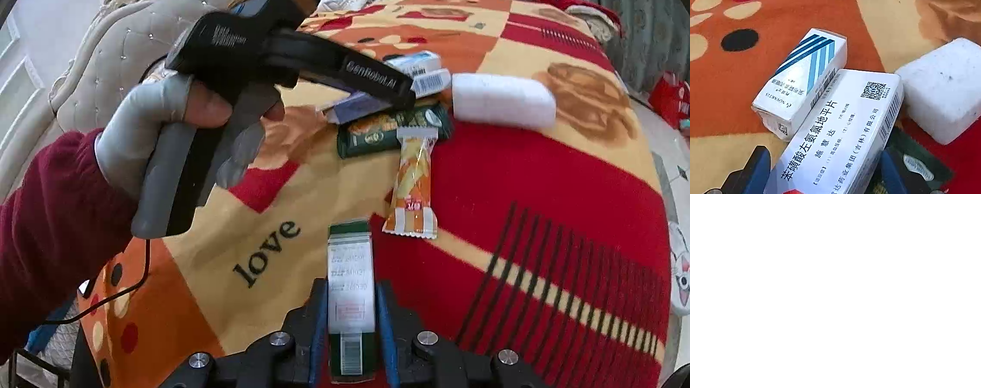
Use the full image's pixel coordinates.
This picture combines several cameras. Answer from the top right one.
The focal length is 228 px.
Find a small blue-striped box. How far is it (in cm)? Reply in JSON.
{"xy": [802, 84], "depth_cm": 13.0}
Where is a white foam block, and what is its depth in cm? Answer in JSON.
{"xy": [950, 89], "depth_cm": 12.8}
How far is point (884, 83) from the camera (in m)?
0.13
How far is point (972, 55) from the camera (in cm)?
14.5
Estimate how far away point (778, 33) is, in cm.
19.1
